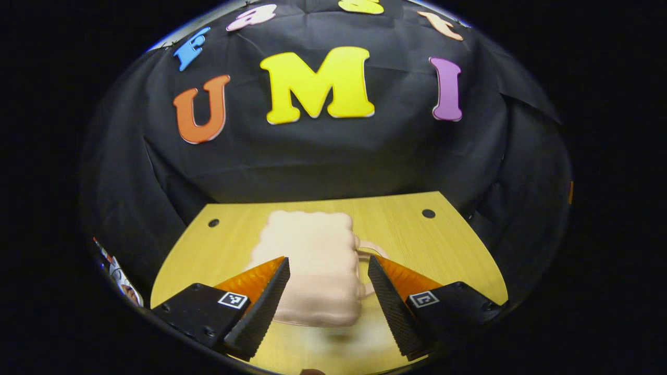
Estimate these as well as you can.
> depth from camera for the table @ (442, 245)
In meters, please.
The camera is 0.376 m from the table @ (442, 245).
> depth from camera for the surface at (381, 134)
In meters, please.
The camera is 0.478 m from the surface at (381, 134).
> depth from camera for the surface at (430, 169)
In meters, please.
The camera is 0.543 m from the surface at (430, 169).
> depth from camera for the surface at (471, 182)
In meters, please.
The camera is 0.563 m from the surface at (471, 182).
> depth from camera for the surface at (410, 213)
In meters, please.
The camera is 0.513 m from the surface at (410, 213).
